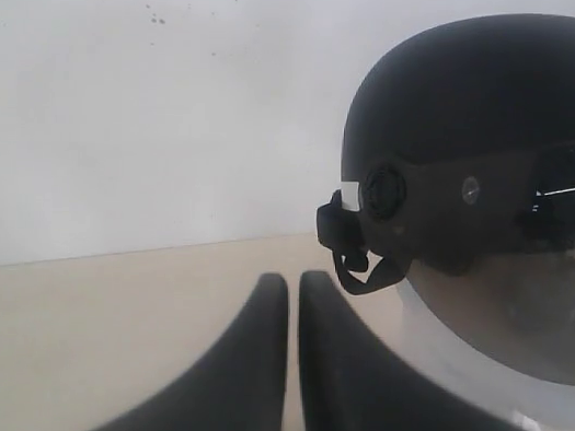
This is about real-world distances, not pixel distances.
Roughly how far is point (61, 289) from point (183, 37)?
0.355 m

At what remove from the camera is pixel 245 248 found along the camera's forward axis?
2.667ft

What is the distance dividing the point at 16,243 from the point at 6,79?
0.223 metres

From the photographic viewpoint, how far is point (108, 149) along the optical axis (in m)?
0.709

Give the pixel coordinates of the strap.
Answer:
(357, 268)

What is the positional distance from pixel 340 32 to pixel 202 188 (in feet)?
0.952

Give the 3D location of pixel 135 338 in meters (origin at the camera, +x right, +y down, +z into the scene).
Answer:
(-0.174, 0.140, 0.629)

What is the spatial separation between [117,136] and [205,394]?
67.5 cm

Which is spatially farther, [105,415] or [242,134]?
[242,134]

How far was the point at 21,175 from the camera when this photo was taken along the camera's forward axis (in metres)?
0.695

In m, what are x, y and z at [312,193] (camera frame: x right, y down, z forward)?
(0.039, -0.035, 0.825)

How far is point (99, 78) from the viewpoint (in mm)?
663

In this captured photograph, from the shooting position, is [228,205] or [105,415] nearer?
[105,415]

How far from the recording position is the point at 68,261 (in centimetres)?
75.9

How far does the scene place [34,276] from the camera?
28.50 inches

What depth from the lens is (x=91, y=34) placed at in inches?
25.10

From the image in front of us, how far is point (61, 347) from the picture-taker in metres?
0.613

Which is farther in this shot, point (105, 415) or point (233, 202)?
point (233, 202)
